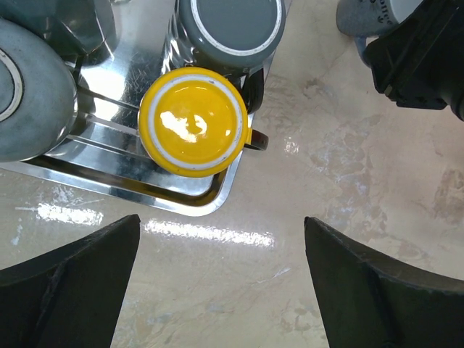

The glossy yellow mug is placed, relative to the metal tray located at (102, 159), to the right in this shot.
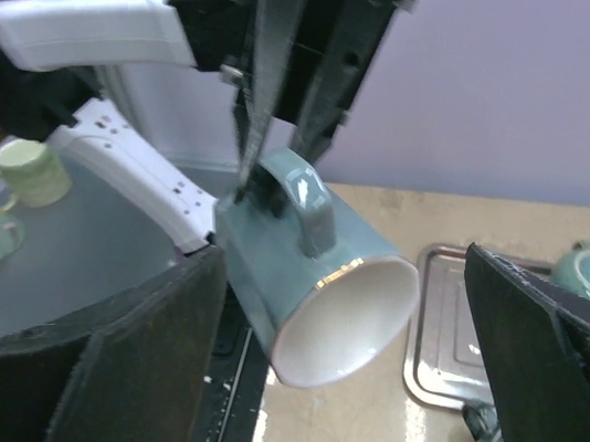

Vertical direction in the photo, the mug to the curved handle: up.
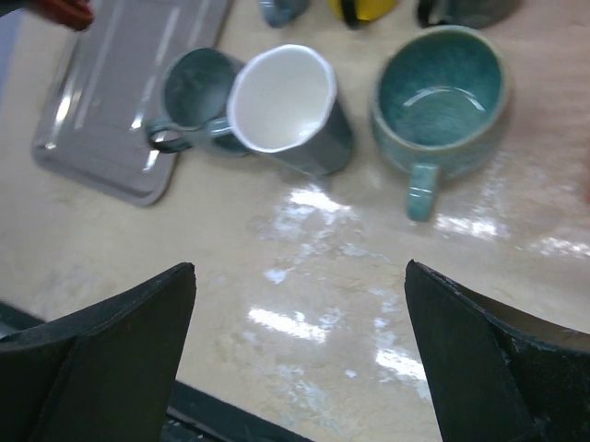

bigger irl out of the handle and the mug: the mug
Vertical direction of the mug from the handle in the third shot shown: up
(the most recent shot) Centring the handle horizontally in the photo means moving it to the left.
